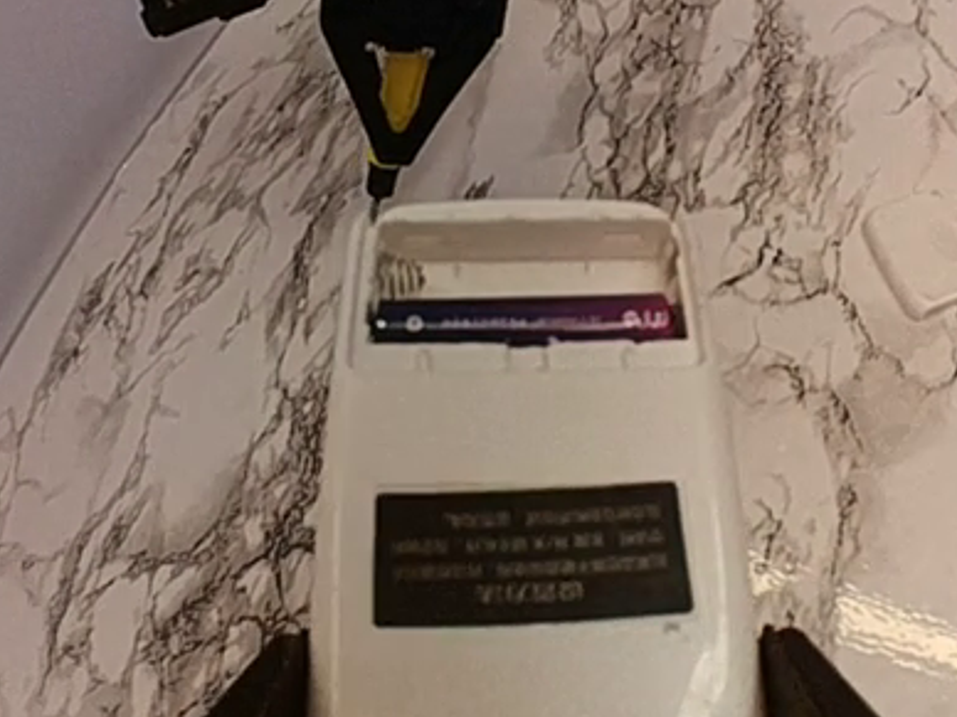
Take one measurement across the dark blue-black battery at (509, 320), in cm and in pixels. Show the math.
Physical size ≈ 4.5 cm
Opposite edges: (371, 325), (681, 316)
Size in the image = √((681 - 371)² + (325 - 316)²) = 310 px
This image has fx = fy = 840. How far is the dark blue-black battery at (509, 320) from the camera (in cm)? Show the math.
Depth = focal length × physical size / size in the image = 840 × 4.5 / 310 = 12.2 cm
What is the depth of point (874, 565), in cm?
24.4
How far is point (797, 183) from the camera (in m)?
0.334
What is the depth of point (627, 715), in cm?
8.1
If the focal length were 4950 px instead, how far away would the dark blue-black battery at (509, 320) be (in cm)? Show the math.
Depth = focal length × physical size / size in the image = 4950 × 4.5 / 310 = 71.9 cm
